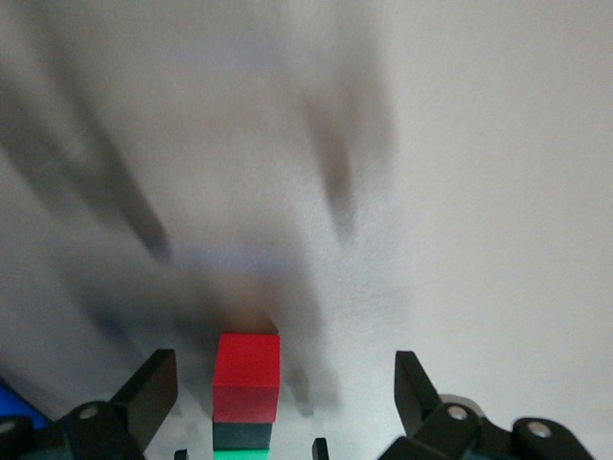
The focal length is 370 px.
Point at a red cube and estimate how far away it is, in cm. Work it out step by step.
Position in the image: (247, 366)
Endpoints: (245, 421), (248, 334)
Apparent span = √((248 - 245)² + (421 - 334)²) = 87 px
Actual span ≈ 4.5 cm
Distance from the camera = focal length × actual span / apparent span = 370 × 4.5 / 87 = 19.1 cm
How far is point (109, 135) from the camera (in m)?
0.147
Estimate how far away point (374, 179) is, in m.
0.170
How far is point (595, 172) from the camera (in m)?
0.174
